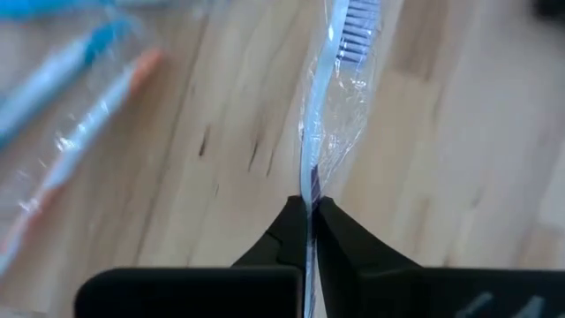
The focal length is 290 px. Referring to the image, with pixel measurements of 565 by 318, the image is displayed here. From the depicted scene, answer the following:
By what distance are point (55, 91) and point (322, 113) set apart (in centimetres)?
13.2

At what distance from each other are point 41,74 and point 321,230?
0.15m

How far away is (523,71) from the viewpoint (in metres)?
0.18

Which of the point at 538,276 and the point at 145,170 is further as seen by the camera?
the point at 145,170

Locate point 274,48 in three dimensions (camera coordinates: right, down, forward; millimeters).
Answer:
(-4, -59, 152)

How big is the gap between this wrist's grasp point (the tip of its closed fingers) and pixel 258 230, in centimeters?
5.8

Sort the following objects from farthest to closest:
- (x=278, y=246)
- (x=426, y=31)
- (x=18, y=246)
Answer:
1. (x=426, y=31)
2. (x=18, y=246)
3. (x=278, y=246)

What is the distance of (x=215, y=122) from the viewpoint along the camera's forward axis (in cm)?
15.0

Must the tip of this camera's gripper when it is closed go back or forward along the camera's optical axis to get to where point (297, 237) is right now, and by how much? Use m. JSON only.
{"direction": "back", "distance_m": 0.037}

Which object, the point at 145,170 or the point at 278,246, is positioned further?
the point at 145,170

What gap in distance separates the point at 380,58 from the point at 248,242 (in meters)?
0.13

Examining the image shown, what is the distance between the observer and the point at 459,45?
16.8cm

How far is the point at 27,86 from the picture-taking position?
5.17 inches

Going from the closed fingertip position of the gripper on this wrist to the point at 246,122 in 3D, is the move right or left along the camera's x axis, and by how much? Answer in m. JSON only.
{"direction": "left", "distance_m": 0.029}

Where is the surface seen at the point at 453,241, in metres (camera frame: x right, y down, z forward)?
(0.107, 0.051, 0.177)

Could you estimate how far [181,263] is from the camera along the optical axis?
153mm

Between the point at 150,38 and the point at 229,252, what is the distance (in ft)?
0.39

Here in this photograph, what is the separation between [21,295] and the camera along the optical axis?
0.465 feet

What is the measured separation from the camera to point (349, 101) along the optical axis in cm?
16.0

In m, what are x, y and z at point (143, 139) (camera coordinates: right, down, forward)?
(-0.071, -0.011, 0.145)

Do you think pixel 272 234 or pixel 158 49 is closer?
pixel 272 234

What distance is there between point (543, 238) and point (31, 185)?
30.2cm

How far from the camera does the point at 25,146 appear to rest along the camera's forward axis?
0.14m

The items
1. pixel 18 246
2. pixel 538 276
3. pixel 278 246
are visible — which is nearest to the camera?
pixel 538 276

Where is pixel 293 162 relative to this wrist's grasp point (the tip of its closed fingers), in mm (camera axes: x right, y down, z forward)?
(-4, -17, 49)

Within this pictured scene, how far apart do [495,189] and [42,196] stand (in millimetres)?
256

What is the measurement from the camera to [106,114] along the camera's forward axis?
0.14 m
